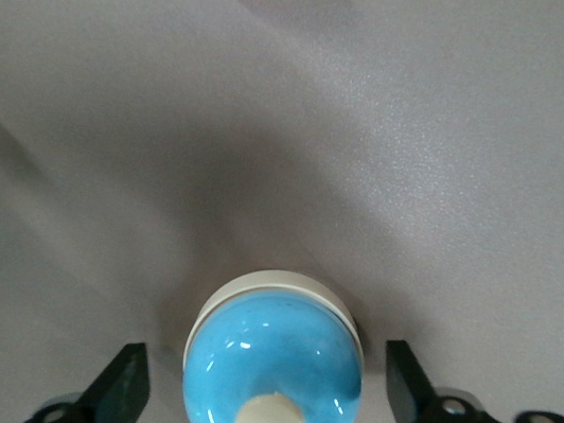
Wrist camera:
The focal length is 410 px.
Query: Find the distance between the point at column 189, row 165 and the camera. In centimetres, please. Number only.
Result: 14.1
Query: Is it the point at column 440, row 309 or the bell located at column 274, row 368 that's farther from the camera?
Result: point at column 440, row 309
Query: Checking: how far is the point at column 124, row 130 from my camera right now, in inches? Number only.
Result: 5.5
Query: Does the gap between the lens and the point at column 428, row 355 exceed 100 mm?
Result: yes
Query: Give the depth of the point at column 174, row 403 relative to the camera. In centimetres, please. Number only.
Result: 15.7
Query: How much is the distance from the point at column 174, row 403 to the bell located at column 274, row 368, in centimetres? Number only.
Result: 6.4
